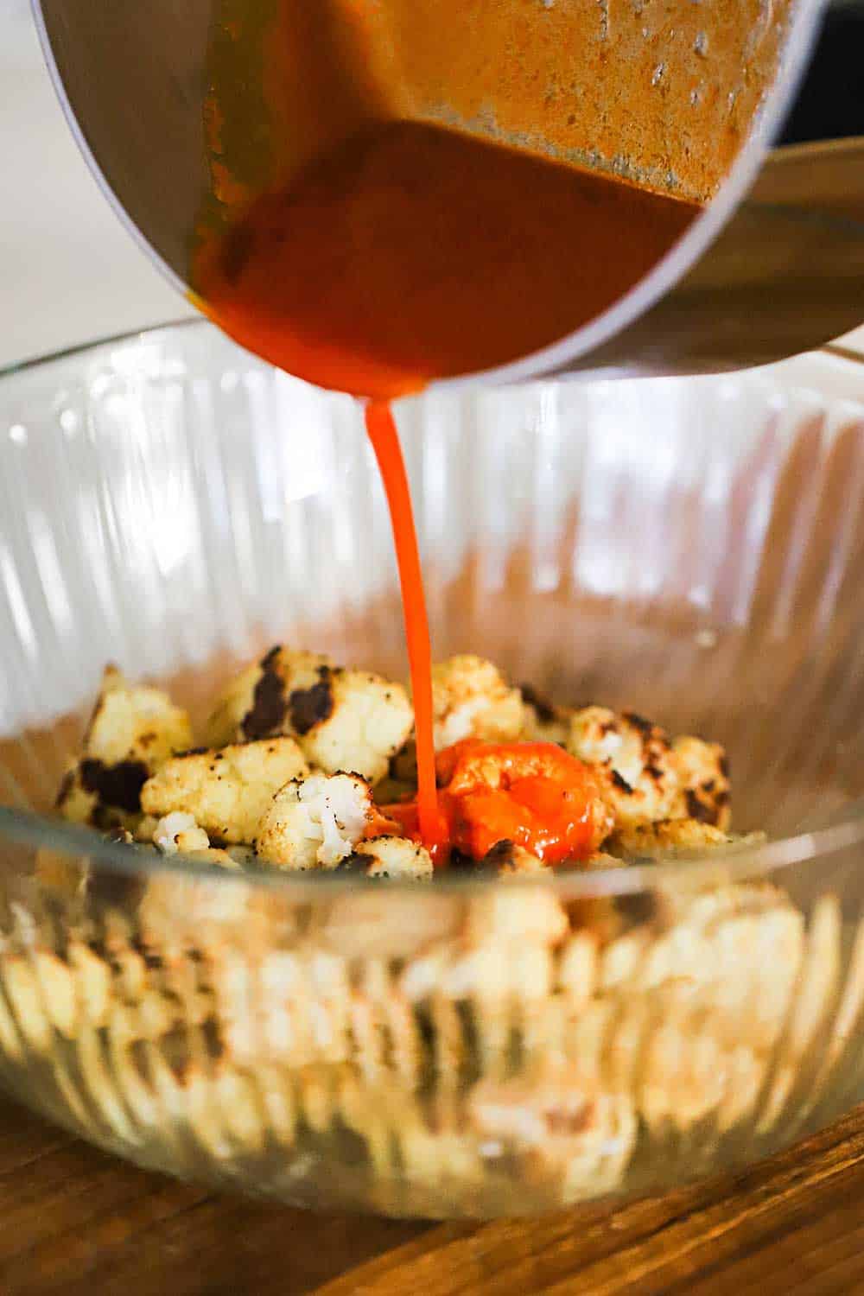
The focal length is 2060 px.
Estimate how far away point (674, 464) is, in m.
0.627
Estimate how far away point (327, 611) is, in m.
0.636
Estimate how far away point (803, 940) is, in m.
0.396
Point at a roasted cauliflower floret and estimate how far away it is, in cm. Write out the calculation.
Position in the image: (316, 713)
Opposite edges: (223, 695), (409, 728)
Span in pixels = sqrt((409 - 223)^2 + (728 - 695)^2) = 189 px
True span: about 5.0 cm
Distance = focal length * true span / span in pixels = 2060 * 5.0 / 189 = 54.5 cm
